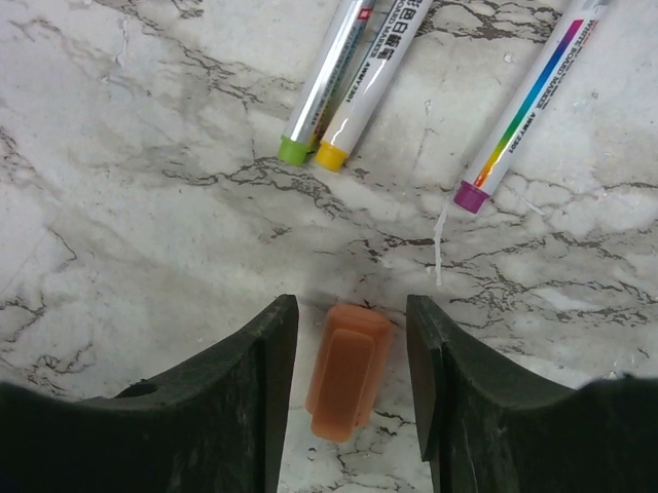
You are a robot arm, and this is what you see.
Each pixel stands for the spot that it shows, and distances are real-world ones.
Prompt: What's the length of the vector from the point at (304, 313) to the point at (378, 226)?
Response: 43mm

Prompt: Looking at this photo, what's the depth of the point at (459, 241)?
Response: 150mm

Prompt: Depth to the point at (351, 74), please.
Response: 146mm

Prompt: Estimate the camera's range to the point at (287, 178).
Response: 159mm

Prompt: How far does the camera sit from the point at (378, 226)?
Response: 155mm

